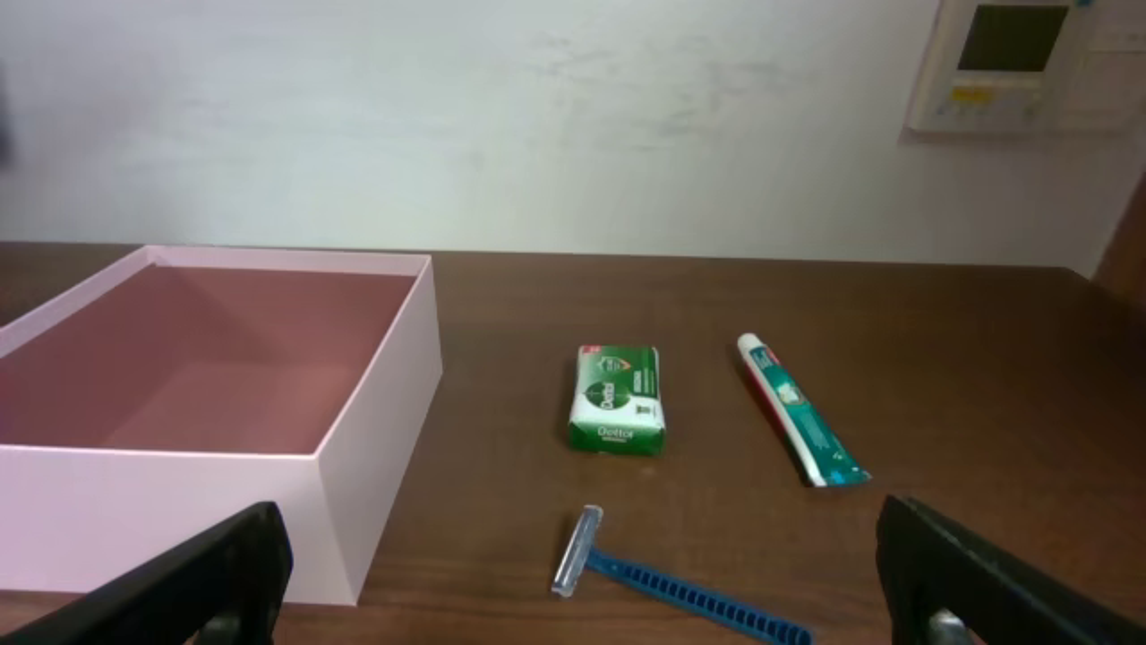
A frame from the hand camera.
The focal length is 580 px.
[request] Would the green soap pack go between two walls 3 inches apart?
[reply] Yes
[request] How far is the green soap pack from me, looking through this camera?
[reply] 13.7 inches
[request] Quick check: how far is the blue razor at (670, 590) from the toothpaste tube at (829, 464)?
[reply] 5.2 inches
